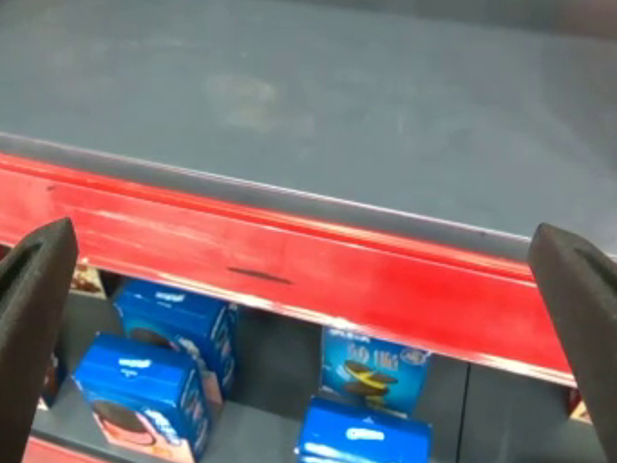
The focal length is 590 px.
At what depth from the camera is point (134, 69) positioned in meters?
0.286

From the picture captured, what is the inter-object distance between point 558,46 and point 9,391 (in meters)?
0.291

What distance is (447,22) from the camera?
31.1 cm

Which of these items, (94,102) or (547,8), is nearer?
(94,102)

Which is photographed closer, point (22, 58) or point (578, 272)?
point (578, 272)

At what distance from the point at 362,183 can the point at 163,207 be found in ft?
0.258

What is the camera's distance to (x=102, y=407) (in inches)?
21.24

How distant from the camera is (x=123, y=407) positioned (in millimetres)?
527

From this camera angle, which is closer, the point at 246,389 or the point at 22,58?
the point at 22,58

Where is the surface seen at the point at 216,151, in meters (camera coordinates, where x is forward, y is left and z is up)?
(0.245, 0.039, 0.033)

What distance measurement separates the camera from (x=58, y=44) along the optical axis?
0.302 metres

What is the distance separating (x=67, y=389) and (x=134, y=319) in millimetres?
180

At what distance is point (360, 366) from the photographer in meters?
0.560

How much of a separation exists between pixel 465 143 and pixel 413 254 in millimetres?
61

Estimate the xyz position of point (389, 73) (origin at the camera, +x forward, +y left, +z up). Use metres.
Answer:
(0.282, -0.037, 0.074)

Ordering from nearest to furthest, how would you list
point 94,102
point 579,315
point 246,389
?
point 579,315
point 94,102
point 246,389

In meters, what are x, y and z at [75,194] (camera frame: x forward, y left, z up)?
(0.239, 0.097, 0.015)

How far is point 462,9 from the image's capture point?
1.053 ft

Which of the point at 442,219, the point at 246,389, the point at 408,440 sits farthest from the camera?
the point at 246,389

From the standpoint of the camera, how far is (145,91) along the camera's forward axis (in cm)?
27.4

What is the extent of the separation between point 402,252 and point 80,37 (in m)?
0.209

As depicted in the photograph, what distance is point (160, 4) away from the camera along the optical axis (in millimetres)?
328

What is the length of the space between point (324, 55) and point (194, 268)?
0.125 meters
